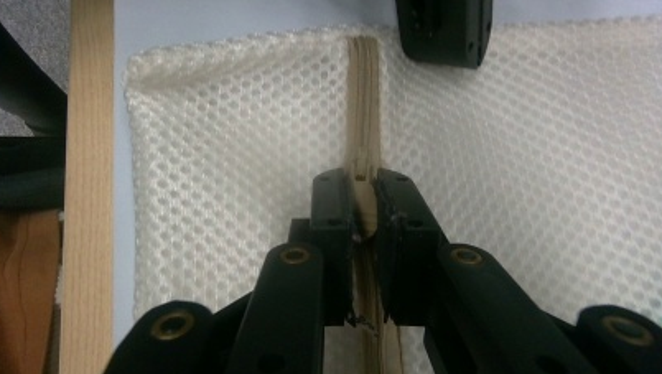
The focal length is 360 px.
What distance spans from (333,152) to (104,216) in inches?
3.54

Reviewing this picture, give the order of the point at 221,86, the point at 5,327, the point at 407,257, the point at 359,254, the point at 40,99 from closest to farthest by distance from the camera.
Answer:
1. the point at 407,257
2. the point at 359,254
3. the point at 221,86
4. the point at 5,327
5. the point at 40,99

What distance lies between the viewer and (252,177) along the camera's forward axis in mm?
115

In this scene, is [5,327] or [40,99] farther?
[40,99]

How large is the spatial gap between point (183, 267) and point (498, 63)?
0.126 meters

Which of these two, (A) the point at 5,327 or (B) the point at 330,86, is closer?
(B) the point at 330,86

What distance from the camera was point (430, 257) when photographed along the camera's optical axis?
0.235 ft

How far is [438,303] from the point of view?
0.226 ft

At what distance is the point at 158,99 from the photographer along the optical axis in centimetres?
11.5

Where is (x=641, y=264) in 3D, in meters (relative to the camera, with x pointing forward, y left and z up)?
(0.116, -0.100, -0.025)

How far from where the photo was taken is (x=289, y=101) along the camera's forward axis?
11.9cm

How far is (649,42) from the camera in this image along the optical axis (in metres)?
0.133

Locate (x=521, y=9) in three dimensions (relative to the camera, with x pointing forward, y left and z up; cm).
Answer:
(13.8, -7.3, 6.9)

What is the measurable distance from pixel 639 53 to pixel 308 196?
13.3cm

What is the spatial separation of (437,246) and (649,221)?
0.320 ft

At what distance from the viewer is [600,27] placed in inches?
5.27

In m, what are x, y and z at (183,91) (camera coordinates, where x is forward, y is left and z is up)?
(0.117, 0.049, 0.032)

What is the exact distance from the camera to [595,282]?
0.379 feet

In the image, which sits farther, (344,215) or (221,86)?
(221,86)

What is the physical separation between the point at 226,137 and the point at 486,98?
0.298ft

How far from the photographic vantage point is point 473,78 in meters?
0.127

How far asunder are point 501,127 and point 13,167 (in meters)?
0.259

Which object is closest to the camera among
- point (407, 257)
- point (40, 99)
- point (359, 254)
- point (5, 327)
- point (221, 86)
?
point (407, 257)
